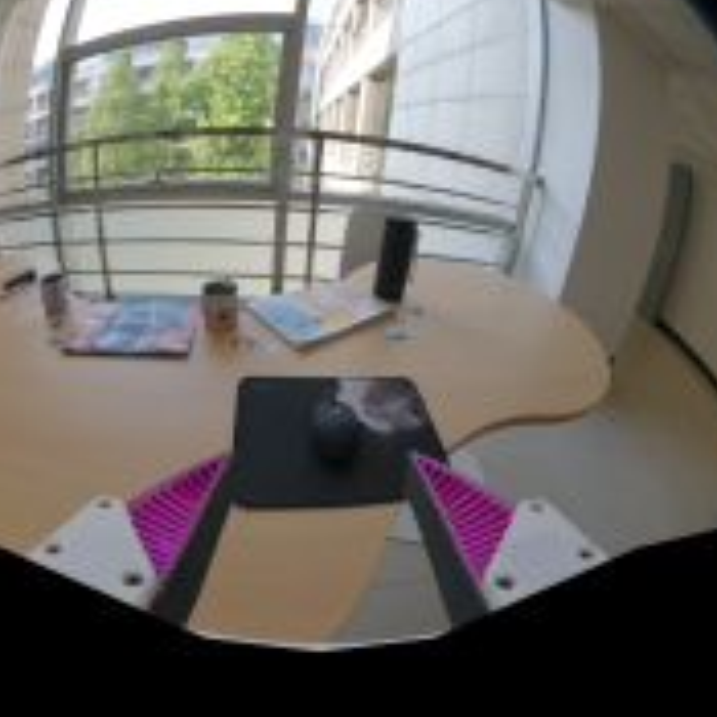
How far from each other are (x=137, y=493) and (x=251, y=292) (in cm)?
186.5

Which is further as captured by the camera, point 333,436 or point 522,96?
point 522,96

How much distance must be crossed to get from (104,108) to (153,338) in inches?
72.64

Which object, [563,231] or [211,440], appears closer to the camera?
[211,440]

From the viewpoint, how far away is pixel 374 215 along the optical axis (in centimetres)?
150.1

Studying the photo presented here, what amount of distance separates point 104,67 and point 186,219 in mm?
1186

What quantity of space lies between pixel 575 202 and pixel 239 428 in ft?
6.615

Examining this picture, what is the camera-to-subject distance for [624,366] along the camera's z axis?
2.283m

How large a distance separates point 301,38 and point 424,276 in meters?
1.468

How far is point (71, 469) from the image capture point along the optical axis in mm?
345

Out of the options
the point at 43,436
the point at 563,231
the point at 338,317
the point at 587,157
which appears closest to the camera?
the point at 43,436

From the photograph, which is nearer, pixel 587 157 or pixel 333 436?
pixel 333 436

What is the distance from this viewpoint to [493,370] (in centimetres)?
70.3

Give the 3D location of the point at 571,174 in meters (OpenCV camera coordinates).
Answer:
(1.261, -1.000, 1.569)

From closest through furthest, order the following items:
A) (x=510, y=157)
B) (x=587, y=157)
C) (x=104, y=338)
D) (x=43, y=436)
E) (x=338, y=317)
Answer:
(x=43, y=436) < (x=104, y=338) < (x=338, y=317) < (x=587, y=157) < (x=510, y=157)

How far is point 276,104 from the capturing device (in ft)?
4.898

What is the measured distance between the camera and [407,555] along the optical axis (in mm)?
1109

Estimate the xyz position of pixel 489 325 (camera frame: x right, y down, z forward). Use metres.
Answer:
(0.334, -0.077, 0.866)

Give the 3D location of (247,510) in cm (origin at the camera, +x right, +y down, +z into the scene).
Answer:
(-12.5, 18.1, 38.1)

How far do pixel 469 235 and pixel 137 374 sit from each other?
85.54 inches

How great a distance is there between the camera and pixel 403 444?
508 mm

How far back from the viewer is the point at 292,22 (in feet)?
3.915

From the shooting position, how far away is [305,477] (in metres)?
0.434
